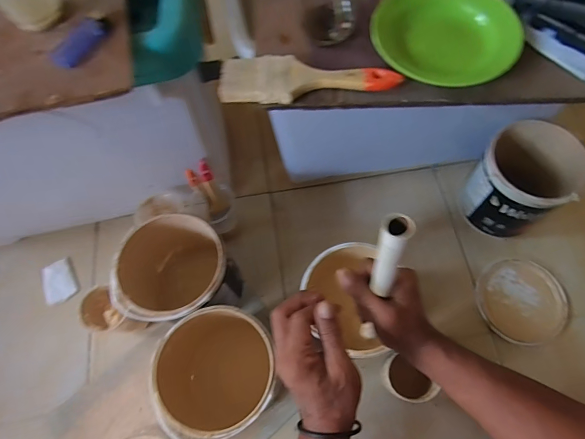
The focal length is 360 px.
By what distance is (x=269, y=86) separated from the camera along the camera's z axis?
1.377ft

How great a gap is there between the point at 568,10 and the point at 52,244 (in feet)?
3.316

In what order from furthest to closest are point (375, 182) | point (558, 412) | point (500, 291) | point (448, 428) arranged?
point (375, 182)
point (500, 291)
point (448, 428)
point (558, 412)

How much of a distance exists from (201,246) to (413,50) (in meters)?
0.549

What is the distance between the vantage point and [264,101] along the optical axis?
0.422 meters

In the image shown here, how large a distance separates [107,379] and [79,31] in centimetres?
60.1

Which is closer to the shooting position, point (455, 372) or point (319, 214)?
point (455, 372)

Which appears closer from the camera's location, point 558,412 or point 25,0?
point 558,412

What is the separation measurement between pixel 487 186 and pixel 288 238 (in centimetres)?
42.5

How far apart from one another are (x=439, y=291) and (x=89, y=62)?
27.70 inches

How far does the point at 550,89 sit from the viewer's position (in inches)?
16.37

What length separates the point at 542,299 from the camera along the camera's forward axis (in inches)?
27.07

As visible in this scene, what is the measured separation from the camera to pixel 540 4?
0.427 meters

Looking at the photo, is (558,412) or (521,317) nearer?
(558,412)

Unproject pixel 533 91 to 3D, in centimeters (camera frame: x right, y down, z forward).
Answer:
(29.0, -15.2, 41.9)

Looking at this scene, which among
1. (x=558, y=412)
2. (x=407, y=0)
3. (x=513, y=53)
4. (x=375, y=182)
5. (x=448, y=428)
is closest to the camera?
(x=558, y=412)

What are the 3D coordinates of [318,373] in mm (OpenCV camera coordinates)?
(25, 144, 323)

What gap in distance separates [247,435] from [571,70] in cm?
74.1

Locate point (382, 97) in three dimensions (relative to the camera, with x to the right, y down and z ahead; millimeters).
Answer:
(108, -144, 429)

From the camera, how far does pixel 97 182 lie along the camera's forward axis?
37.57 inches

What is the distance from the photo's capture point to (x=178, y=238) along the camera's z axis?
2.371ft

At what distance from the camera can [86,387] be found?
70.7 cm

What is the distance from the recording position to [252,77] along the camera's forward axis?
436mm
